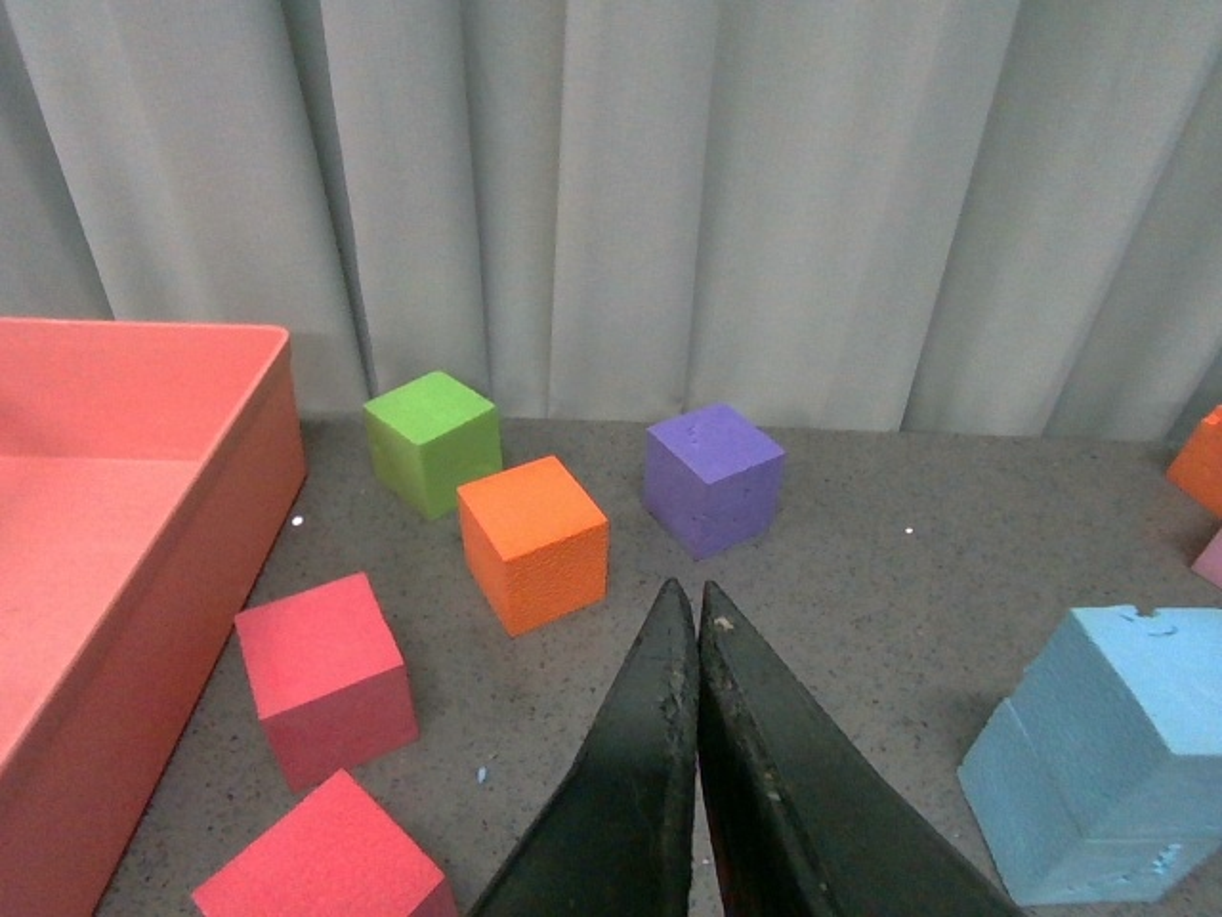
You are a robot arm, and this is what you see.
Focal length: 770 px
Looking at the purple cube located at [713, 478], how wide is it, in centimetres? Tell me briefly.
Maybe 9.5 cm.
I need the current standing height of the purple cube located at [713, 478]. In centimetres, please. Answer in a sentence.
I'd say 6.5 cm.
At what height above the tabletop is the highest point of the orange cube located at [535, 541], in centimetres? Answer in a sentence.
Its top is 6.4 cm up.
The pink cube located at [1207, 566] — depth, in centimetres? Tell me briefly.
47.5 cm, roughly.
